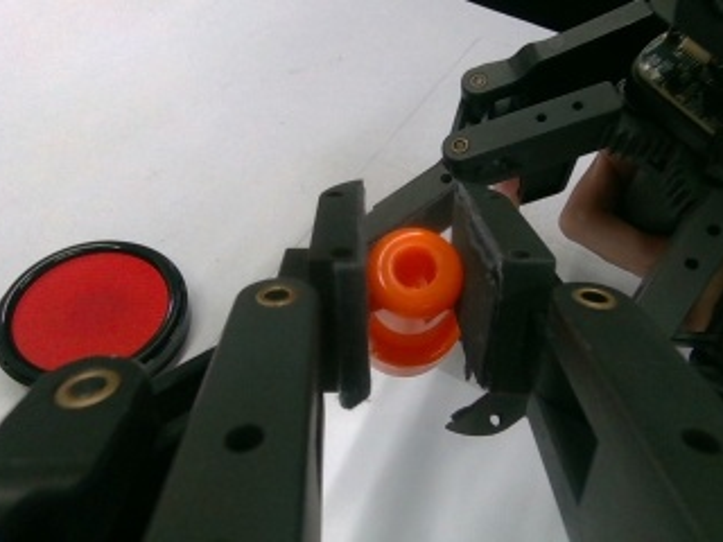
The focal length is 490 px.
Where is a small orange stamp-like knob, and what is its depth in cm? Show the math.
Location: (416, 274)
Endpoints: (414, 229), (414, 373)
Span in the image = 373 - 229 = 144 px
Actual span ≈ 3.3 cm
Distance = focal length · actual span / span in the image = 490 · 3.3 / 144 = 11.2 cm
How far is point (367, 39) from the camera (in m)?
0.368
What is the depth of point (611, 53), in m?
0.140
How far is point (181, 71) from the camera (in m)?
0.311
